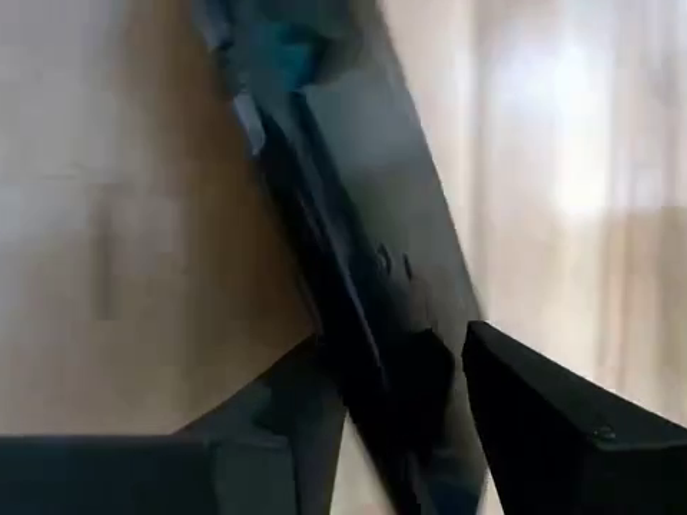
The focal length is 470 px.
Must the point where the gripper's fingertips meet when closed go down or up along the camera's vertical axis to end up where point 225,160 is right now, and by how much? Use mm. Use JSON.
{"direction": "up", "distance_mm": 43}

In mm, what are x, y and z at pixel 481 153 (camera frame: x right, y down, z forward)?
(45, -34, 149)

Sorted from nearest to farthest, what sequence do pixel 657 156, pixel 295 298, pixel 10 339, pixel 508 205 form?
pixel 10 339
pixel 295 298
pixel 508 205
pixel 657 156

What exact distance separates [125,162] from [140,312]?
1.31 inches

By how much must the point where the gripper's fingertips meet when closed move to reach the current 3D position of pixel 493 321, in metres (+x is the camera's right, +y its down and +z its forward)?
(0.033, 0.001, 0.040)

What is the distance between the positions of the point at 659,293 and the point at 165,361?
19.4 cm

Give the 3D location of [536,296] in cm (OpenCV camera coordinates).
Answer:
(6.7, 1.4, 15.8)

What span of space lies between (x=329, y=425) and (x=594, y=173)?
0.15 meters

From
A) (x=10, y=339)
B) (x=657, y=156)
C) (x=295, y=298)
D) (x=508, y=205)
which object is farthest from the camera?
(x=657, y=156)

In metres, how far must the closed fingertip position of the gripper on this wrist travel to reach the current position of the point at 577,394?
0.05

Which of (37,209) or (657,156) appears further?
(657,156)

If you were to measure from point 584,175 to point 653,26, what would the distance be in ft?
0.28

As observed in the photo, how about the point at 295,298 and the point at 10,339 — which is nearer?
the point at 10,339

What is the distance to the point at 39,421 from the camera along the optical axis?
0.10m

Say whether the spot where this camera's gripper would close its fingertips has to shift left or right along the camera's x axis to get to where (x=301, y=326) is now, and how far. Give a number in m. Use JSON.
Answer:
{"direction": "left", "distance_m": 0.027}

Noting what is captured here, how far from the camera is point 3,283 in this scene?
9.4cm

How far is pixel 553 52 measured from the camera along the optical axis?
6.51 inches

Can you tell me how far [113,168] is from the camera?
10.3 cm

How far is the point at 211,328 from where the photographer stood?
0.11 meters

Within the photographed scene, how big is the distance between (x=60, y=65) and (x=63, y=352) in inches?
2.37

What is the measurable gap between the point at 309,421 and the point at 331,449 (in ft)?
0.07

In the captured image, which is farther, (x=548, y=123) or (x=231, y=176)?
(x=548, y=123)

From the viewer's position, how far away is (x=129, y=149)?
0.10 m

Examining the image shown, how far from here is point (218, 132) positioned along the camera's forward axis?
11.3cm

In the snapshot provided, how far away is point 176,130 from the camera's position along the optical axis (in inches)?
4.30

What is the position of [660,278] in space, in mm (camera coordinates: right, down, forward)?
(136, 9, 190)

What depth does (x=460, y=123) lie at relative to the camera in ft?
0.48
